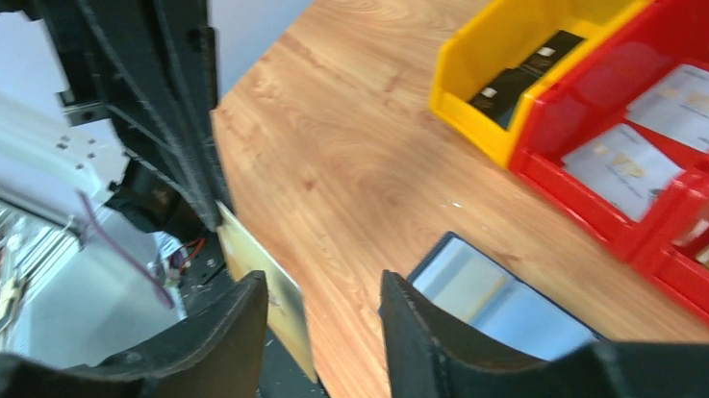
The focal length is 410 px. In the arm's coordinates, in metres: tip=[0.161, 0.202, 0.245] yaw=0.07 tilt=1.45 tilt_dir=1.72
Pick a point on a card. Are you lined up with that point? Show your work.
Card: pixel (686, 108)
Where the gripper would land if lowered vertically: (476, 388)
Gap right in the image ~ 0.199 m
Gap up in the image ~ 0.185 m
Image right, in the arm's axes = (cos(yaw), sin(yaw)) = (cos(0.07), sin(0.07)) = (0.998, 0.070)
Image up, in the arm's axes = (-sin(yaw), cos(yaw)) = (-0.070, 0.998)
Move = gap right * image right + gap up * image up = 0.199 * (0.998, 0.070) + 0.185 * (-0.070, 0.998) = (0.186, 0.199) m
Target = tip + move = (0.161, 0.202) + (0.186, 0.199) = (0.347, 0.401) m
Distance to move = sqrt(0.186**2 + 0.199**2) = 0.272 m
Lined up (within 0.02 m)? 0.272 >= 0.02, so no
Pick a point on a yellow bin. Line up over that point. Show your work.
Yellow bin: pixel (505, 34)
Where the gripper would land if lowered vertically: (476, 388)
Gap right in the image ~ 0.100 m
Gap up in the image ~ 0.305 m
Image right, in the arm's axes = (cos(yaw), sin(yaw)) = (cos(0.07), sin(0.07)) = (0.998, 0.070)
Image up, in the arm's axes = (-sin(yaw), cos(yaw)) = (-0.070, 0.998)
Move = gap right * image right + gap up * image up = 0.100 * (0.998, 0.070) + 0.305 * (-0.070, 0.998) = (0.078, 0.311) m
Target = tip + move = (0.161, 0.202) + (0.078, 0.311) = (0.239, 0.513) m
Distance to move = sqrt(0.078**2 + 0.311**2) = 0.321 m
Lined up already (within 0.02 m)? 0.321 >= 0.02, so no
